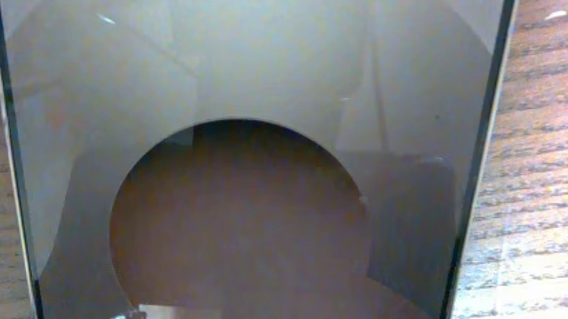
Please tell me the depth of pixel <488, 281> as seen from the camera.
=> 9.4 cm
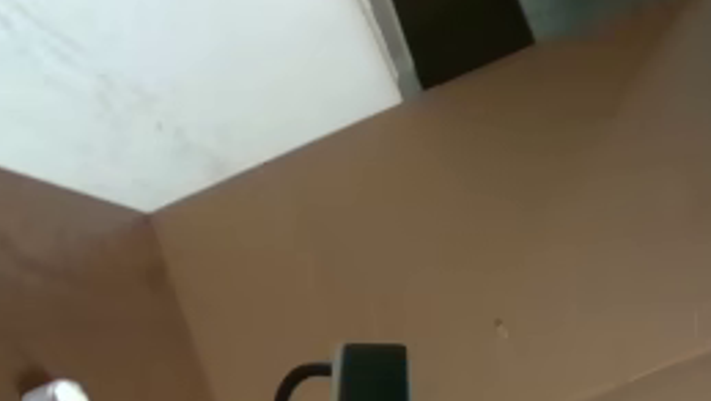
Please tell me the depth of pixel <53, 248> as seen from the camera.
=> 85.7 cm
